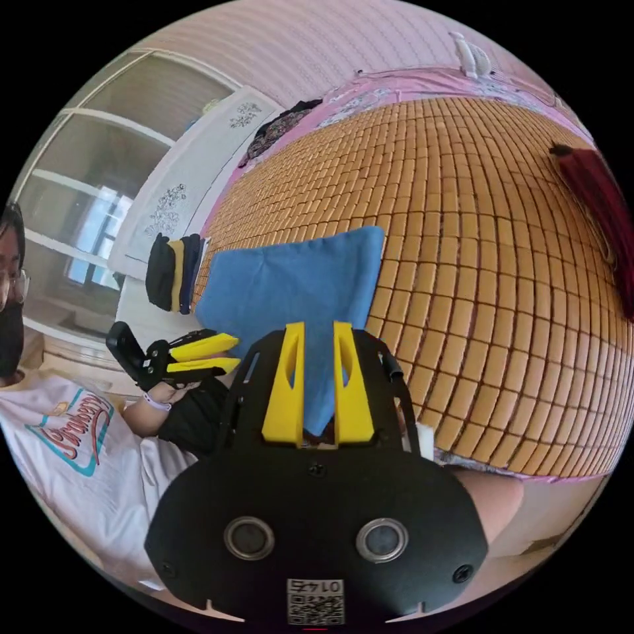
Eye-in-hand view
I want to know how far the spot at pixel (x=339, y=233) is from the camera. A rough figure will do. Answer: 32 centimetres
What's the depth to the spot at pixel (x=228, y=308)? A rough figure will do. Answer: 52 centimetres
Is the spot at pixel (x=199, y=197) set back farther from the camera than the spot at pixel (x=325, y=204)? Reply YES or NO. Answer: YES
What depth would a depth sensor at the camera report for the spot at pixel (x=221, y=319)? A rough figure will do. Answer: 53 centimetres
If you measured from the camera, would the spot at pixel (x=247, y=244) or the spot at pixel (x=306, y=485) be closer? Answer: The spot at pixel (x=306, y=485)
